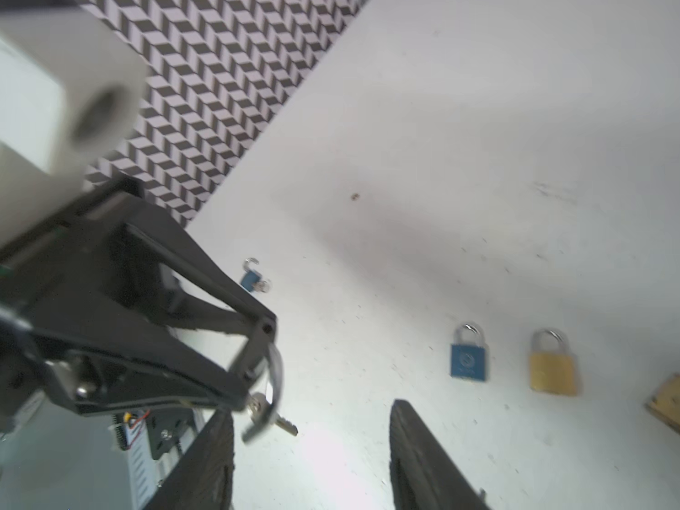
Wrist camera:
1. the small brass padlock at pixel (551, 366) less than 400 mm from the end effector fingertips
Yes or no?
Yes
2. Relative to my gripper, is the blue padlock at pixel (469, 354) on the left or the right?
Right
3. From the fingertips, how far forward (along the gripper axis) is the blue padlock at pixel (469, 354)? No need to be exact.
12 cm
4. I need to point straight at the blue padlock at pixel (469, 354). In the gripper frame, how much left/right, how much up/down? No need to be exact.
Right: 13 cm / down: 9 cm
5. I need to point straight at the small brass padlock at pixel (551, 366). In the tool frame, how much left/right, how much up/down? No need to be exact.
Right: 17 cm / down: 7 cm
